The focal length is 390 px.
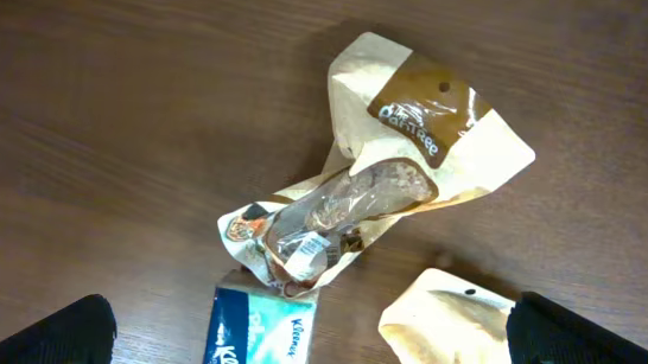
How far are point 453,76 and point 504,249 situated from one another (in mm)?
146

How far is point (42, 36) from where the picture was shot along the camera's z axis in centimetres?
33.5

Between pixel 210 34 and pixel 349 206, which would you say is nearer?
pixel 349 206

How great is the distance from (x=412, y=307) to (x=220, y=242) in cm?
16.6

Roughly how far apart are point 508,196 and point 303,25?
8.60 inches

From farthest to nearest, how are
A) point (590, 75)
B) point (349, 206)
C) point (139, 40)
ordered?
point (139, 40)
point (590, 75)
point (349, 206)

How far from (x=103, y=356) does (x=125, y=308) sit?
0.285 m

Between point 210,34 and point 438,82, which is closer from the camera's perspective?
point 438,82

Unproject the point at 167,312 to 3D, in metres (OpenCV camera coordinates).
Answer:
(-0.136, 0.114, 0.335)

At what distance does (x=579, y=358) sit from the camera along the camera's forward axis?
7.1 centimetres

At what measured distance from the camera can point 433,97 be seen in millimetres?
273

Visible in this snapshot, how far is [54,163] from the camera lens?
0.338 meters

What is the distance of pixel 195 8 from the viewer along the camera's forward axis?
1.066 feet

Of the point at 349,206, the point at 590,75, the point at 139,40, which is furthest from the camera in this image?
the point at 139,40

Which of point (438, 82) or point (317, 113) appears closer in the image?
point (438, 82)

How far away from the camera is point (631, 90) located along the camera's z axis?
30.1 cm

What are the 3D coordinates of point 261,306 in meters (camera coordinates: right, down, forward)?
(-0.044, 0.087, 0.271)

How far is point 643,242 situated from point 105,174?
0.450m

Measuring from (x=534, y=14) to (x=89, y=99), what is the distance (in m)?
0.379

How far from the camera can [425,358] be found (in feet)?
0.899

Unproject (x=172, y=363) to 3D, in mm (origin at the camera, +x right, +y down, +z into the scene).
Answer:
(-133, 159, 336)

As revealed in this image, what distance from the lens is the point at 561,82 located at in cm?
30.5

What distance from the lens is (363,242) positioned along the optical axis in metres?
0.305
